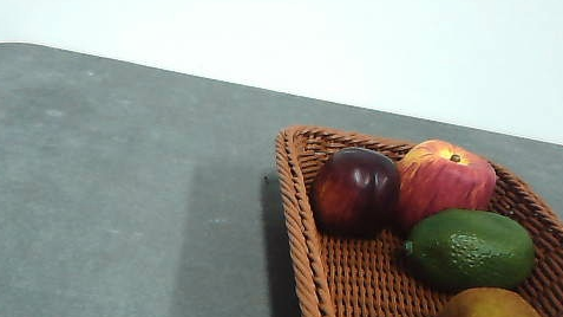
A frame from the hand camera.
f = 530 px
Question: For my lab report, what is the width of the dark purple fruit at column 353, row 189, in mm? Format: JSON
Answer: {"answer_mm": 61}

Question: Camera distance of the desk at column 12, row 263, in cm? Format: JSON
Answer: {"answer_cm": 31.5}

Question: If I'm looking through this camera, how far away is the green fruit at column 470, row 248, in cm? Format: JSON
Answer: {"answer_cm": 33.3}

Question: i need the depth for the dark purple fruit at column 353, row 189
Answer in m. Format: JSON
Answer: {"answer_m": 0.366}

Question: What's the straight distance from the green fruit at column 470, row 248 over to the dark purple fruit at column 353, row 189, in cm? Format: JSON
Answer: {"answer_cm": 8.2}

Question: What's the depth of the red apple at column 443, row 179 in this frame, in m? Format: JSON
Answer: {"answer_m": 0.371}

